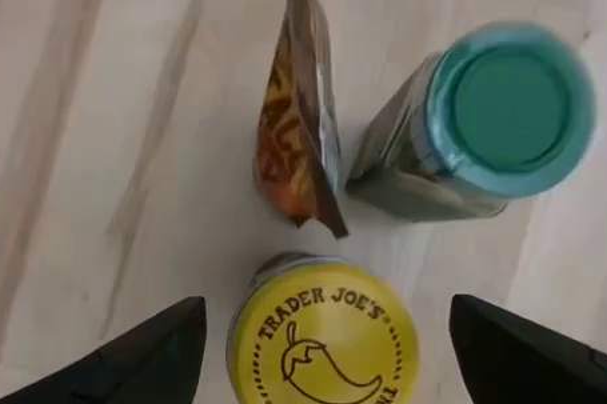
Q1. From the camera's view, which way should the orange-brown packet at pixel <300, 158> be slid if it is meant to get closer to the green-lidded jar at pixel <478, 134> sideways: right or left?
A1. right

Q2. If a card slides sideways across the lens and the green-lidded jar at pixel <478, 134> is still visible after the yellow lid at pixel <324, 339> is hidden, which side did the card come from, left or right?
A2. left

